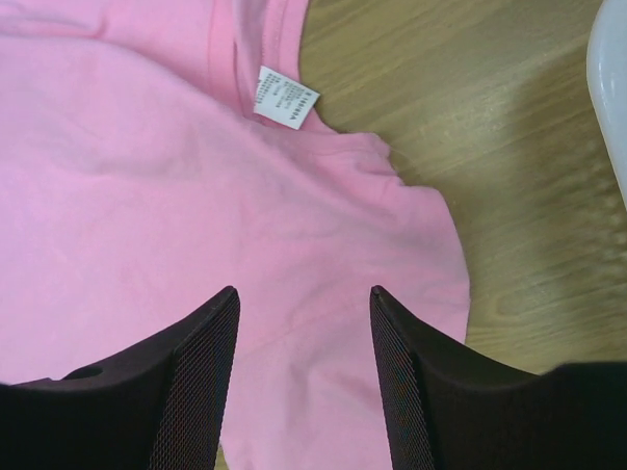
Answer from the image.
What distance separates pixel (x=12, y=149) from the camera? Close to 34.2 centimeters.
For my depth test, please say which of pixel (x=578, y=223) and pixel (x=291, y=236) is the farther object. Pixel (x=291, y=236) is the more distant one.
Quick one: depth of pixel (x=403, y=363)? Roughly 8.9 centimeters.
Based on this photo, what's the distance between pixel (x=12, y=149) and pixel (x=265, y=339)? Around 26.7 centimeters, point to point.
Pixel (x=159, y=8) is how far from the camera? I'd say 28.0 centimeters.
